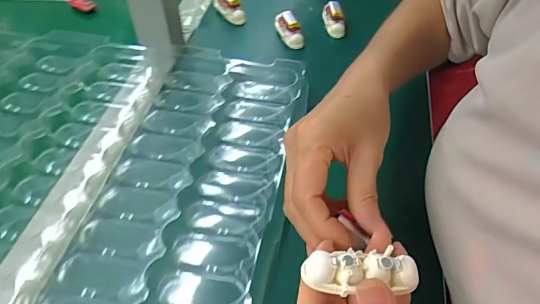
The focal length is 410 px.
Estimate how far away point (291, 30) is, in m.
0.507
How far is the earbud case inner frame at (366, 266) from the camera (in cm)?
22.0
